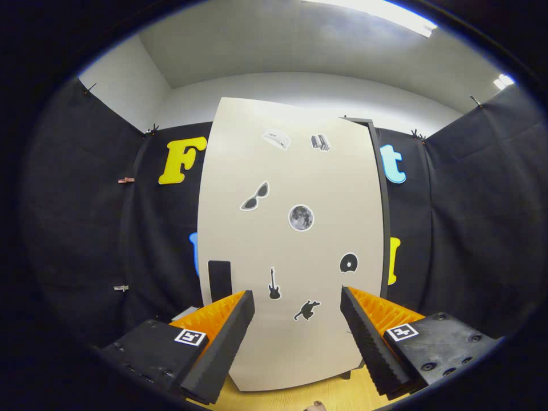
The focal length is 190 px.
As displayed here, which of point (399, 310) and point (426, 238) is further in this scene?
point (426, 238)

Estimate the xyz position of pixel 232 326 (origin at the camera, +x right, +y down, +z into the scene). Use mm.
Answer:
(-29, 87, 93)

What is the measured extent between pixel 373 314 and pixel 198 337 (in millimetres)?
103

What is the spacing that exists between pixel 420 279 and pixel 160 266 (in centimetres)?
147.1

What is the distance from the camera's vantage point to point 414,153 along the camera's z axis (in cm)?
88.1

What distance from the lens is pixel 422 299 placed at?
2.027 feet

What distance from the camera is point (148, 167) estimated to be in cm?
113.7

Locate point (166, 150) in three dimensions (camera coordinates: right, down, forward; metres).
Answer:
(-0.803, -0.462, 1.166)

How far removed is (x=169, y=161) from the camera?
1125 mm

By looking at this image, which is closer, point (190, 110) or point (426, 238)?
point (426, 238)

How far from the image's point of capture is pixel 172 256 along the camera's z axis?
948 mm

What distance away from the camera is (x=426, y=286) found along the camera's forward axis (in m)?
0.64

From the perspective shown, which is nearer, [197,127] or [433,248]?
[433,248]

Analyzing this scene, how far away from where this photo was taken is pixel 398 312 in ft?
0.25

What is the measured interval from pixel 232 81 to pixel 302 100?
0.96 m

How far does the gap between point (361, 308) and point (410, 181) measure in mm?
1070

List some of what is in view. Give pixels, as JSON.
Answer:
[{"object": "cat", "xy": [307, 310]}, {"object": "disc", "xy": [349, 262]}, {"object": "cabinet door", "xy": [290, 240]}, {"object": "wooden bench", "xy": [290, 399]}, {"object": "dark rectangular handle", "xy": [220, 279]}, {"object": "moon", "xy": [301, 218]}]

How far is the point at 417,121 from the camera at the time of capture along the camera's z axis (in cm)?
136.2
